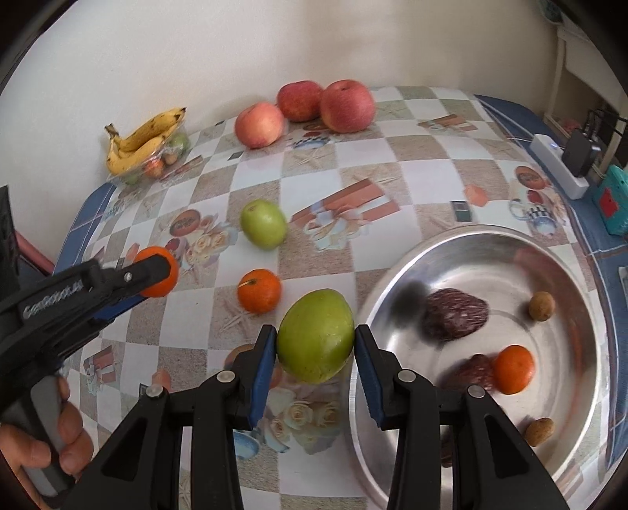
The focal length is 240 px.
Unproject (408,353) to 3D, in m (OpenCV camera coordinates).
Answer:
(0.070, 0.062, 0.160)

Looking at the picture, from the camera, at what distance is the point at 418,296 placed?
6.67 inches

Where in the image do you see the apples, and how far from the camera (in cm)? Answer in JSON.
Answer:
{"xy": [347, 105], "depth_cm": 24.9}

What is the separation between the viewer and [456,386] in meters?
0.12

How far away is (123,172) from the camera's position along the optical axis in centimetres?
32.5

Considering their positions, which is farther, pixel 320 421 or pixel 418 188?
pixel 418 188

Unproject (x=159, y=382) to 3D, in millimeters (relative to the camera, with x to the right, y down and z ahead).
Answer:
(-153, 113, 186)

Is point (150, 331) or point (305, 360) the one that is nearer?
point (305, 360)

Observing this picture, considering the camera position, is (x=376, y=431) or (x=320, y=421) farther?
(x=320, y=421)

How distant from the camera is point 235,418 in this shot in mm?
64

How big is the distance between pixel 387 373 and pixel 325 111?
312 millimetres

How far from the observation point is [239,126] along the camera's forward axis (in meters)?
0.28

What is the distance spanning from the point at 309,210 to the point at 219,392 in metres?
0.20

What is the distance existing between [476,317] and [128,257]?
41.1cm

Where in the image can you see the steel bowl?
(588,314)

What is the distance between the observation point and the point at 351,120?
264 millimetres

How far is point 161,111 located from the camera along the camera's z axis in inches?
14.11

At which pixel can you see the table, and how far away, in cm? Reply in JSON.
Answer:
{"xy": [412, 164], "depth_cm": 23.2}

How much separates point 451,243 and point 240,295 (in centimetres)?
16.9

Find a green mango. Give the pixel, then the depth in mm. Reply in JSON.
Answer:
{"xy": [315, 335], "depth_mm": 108}

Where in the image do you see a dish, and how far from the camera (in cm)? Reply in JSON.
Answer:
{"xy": [467, 243], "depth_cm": 16.1}

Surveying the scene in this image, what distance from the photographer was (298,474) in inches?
5.19
